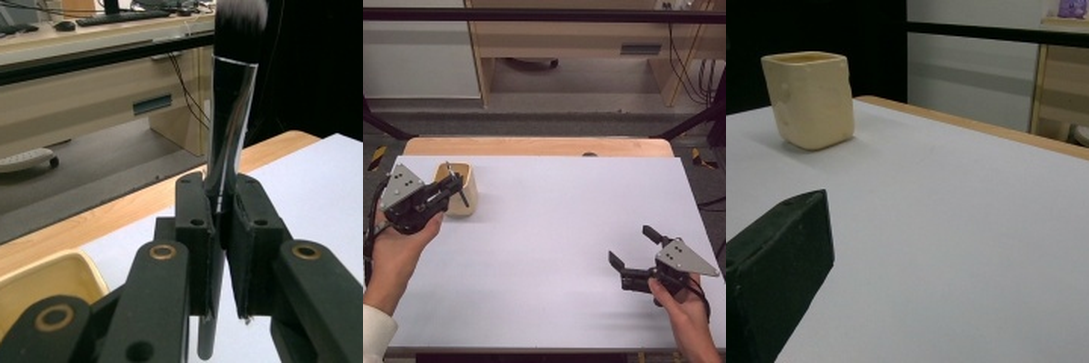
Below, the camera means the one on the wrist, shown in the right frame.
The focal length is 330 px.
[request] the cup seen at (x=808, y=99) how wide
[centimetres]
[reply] Around 10.1 cm, I'd say.
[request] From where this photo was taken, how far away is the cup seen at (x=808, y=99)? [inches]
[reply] It's 15.3 in away.
